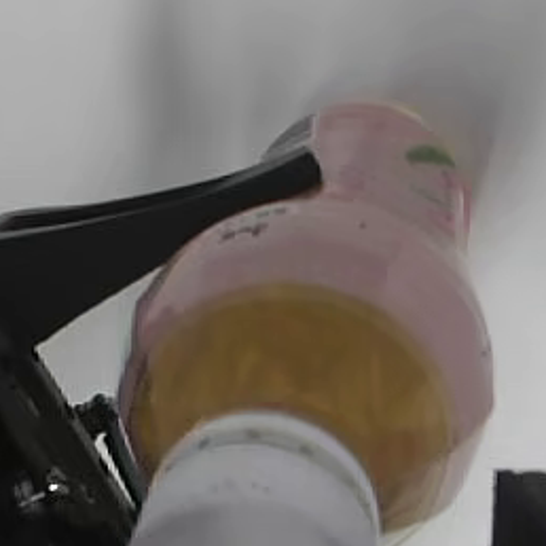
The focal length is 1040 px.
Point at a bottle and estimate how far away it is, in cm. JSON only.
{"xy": [305, 384], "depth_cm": 14.4}
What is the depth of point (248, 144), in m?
0.328
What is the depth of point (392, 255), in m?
0.165
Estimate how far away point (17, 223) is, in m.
0.207
